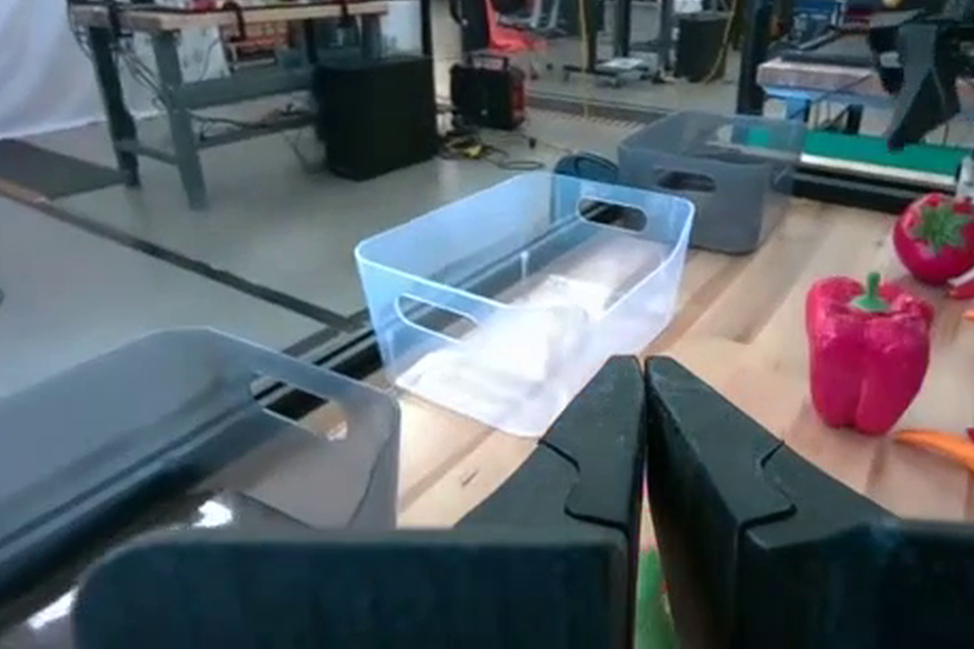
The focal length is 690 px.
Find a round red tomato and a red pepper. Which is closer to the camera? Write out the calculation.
Round red tomato: at (943, 226), depth ≈ 51.5 cm
Red pepper: at (866, 320), depth ≈ 34.4 cm
Compare the depths: 34.4 < 51.5
Answer: red pepper
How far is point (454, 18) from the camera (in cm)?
473.3
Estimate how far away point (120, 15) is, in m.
3.09
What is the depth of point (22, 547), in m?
0.27
